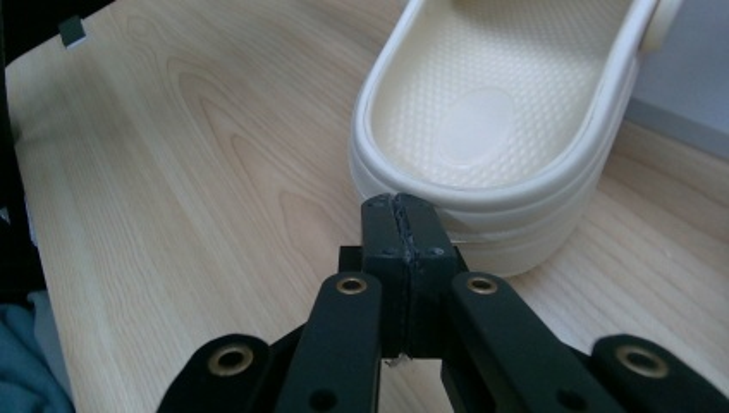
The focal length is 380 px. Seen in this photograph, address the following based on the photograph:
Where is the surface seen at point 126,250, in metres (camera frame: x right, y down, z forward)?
(-0.126, 0.024, 0.198)

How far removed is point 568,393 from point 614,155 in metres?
0.152

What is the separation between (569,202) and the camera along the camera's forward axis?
0.105m

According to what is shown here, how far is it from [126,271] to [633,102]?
259 millimetres

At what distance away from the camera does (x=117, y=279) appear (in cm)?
18.9

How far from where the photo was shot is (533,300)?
0.463ft

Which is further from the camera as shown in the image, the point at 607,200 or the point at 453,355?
the point at 607,200

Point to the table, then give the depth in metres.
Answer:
(214,172), 0.213 metres

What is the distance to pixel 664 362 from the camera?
0.054 m

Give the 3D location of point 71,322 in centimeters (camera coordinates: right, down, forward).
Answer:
(-14.4, 5.7, 18.2)

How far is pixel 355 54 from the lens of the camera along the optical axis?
240 millimetres

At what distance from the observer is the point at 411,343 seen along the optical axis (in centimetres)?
7.9

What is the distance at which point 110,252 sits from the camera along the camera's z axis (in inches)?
7.86

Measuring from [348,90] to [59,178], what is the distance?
19.6 cm

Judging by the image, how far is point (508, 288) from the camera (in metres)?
0.072

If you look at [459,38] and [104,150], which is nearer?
[459,38]

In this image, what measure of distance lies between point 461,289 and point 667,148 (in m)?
0.152

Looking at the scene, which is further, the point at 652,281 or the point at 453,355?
the point at 652,281
